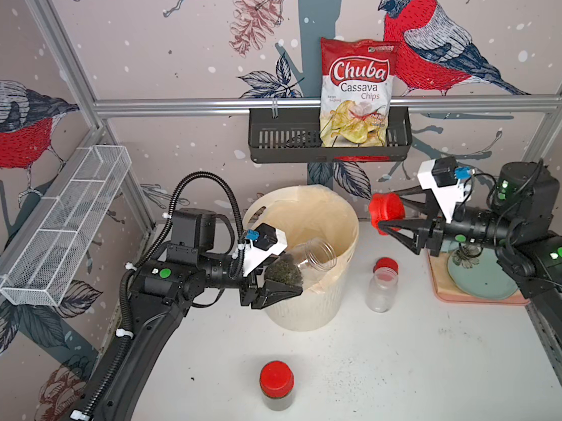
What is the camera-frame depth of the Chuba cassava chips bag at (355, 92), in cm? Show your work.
Actual size: about 17.1 cm
Edges: (319, 92), (391, 92)
Apparent size = 391 - 319 = 72 px
Focal length: about 370 px
Depth = focal length * actual size / apparent size = 370 * 17.1 / 72 = 87.9 cm
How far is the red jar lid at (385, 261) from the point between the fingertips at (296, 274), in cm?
52.9
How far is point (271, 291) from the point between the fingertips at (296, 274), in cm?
8.4
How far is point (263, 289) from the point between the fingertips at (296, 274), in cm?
9.2
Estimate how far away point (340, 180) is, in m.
1.188
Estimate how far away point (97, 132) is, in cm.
96.9
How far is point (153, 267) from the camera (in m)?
0.513
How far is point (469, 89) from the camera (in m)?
0.962
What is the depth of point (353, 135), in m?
0.897
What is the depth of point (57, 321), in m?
0.841
